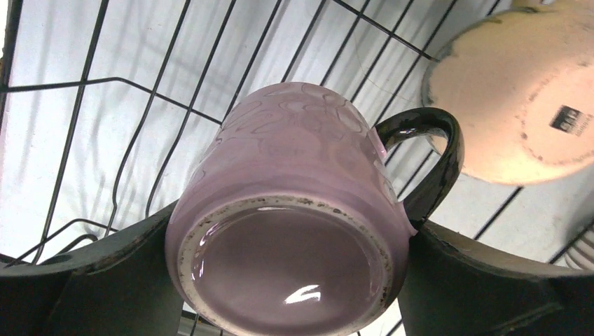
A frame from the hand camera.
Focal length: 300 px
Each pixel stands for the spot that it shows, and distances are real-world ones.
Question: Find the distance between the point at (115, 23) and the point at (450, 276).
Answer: Around 26.5 cm.

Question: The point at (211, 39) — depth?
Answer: Around 22.8 cm.

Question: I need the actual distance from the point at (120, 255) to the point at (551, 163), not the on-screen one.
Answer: Around 18.8 cm.

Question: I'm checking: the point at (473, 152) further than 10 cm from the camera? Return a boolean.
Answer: True

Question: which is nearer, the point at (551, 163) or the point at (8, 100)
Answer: The point at (551, 163).

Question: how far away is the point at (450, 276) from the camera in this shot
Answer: Around 8.0 cm.

